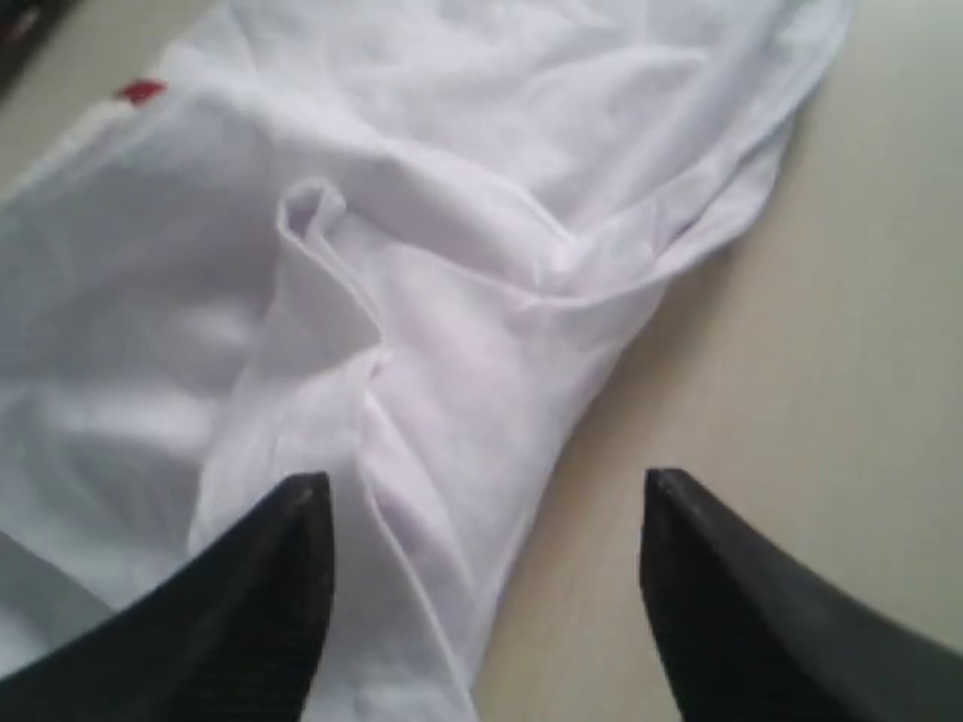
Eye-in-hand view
My fingers reach the T-shirt at (453, 226) once I move 0.008 meters to the left, 0.028 meters up and 0.094 meters forward.
